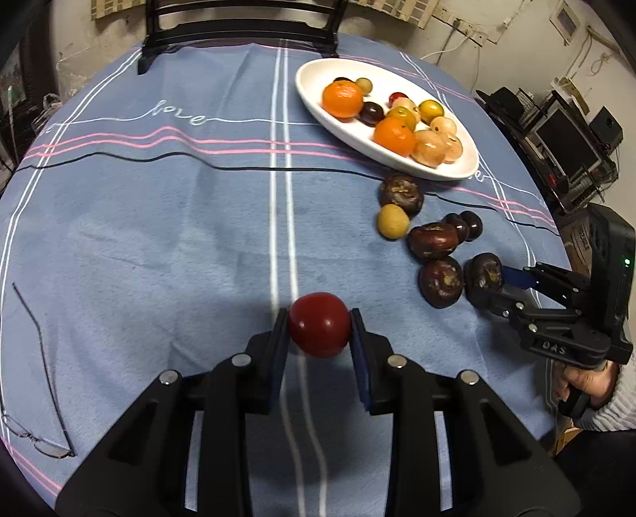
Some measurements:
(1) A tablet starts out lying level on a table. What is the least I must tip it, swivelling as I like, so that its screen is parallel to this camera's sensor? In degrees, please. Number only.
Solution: 29
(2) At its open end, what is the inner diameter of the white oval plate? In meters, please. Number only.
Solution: 0.247
